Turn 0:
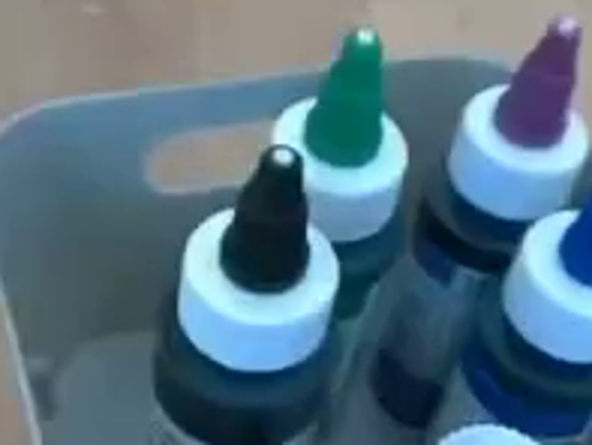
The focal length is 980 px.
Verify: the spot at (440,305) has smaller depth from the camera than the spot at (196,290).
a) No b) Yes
a)
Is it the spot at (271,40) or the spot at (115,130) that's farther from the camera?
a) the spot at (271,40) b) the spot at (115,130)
a)
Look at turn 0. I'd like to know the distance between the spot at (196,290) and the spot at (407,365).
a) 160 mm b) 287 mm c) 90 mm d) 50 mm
c)
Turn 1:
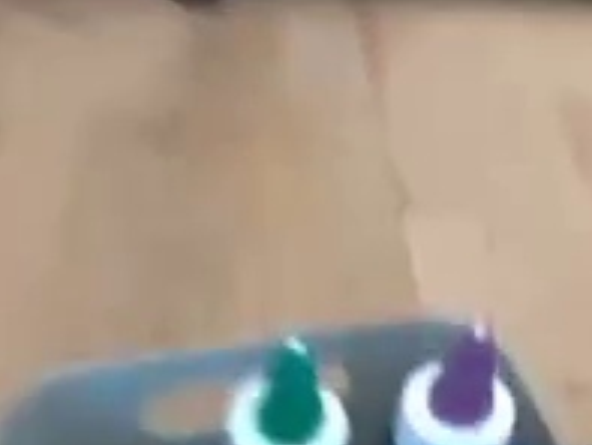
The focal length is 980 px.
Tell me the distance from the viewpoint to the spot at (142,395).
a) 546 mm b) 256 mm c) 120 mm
b)
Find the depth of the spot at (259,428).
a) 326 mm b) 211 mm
b)
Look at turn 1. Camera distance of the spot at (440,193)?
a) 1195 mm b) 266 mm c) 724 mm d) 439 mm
d)
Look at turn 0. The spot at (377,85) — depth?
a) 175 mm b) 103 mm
a)
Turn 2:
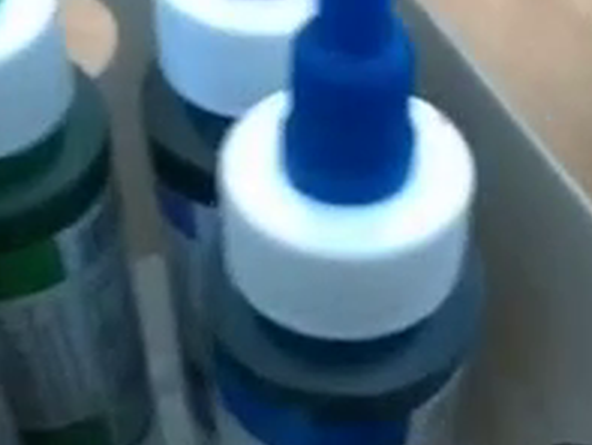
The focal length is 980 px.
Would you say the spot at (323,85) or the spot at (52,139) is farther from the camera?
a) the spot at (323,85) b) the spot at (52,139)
b)
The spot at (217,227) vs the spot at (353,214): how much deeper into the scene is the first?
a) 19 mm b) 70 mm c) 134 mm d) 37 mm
d)
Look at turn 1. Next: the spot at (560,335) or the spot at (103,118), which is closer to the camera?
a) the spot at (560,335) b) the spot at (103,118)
a)
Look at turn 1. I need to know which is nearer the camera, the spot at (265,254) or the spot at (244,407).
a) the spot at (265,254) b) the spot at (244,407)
b)
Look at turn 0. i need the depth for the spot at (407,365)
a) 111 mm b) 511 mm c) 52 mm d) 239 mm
d)
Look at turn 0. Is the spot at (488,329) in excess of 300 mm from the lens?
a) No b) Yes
a)
